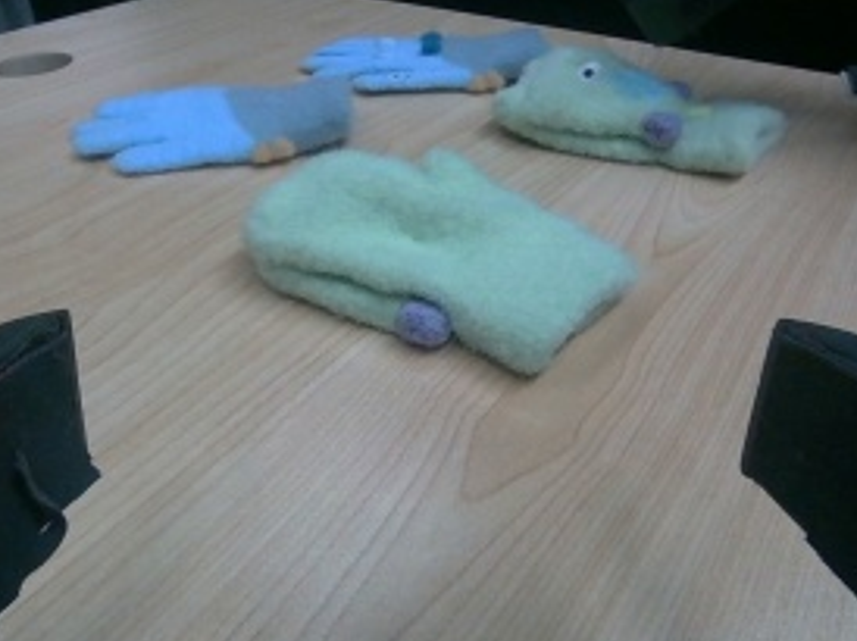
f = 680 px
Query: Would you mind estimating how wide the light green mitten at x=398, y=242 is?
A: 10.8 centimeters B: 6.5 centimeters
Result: A: 10.8 centimeters
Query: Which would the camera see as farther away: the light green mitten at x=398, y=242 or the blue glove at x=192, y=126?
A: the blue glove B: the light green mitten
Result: A: the blue glove
